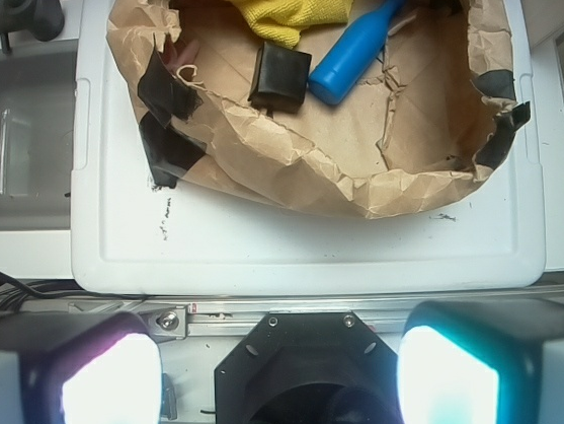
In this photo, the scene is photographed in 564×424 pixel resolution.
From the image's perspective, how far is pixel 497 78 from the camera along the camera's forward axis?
19.6cm

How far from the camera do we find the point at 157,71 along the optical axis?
183 millimetres

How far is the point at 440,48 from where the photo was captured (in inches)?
11.90

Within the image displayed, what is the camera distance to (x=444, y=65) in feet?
0.99

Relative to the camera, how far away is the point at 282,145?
187mm

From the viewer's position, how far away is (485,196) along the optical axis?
0.31m

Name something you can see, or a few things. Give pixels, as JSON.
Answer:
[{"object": "grey sink", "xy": [9, 149]}]

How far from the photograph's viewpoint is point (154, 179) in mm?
300
